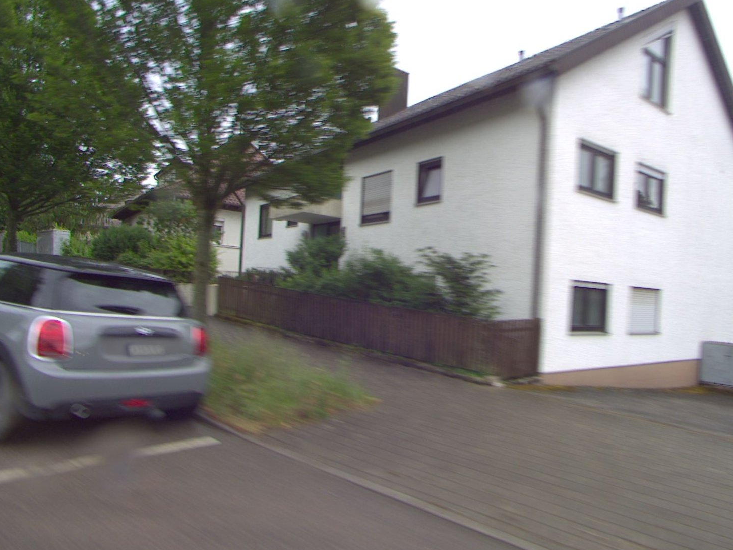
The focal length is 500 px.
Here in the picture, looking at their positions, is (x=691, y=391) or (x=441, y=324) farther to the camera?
(x=691, y=391)

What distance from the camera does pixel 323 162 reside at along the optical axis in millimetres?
8636

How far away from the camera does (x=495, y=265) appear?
985 centimetres

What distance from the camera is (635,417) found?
6709mm

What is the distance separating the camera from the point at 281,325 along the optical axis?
11138 millimetres

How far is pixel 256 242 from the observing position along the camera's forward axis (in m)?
20.7

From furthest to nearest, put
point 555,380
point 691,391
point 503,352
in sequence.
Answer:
point 691,391
point 555,380
point 503,352

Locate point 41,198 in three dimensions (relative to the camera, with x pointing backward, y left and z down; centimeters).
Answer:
(-1191, 727, -165)

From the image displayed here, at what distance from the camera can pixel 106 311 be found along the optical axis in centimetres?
426

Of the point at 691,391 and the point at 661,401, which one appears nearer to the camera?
the point at 661,401

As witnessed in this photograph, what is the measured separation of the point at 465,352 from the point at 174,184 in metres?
5.56

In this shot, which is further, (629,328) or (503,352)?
(629,328)

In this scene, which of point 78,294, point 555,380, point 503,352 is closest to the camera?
point 78,294

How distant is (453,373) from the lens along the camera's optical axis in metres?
8.35

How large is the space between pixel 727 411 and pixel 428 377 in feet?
21.1

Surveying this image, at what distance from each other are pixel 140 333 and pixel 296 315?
21.6 ft

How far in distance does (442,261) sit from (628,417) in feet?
14.0

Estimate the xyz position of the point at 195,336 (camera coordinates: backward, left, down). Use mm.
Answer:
(-4896, 1627, 571)

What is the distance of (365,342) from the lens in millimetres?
9654

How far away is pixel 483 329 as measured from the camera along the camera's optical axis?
8133 mm

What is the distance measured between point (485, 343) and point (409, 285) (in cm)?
242

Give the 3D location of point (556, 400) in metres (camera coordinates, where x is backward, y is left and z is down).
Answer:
(-7.42, -2.95, 1.88)

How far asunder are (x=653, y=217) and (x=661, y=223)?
0.37 meters
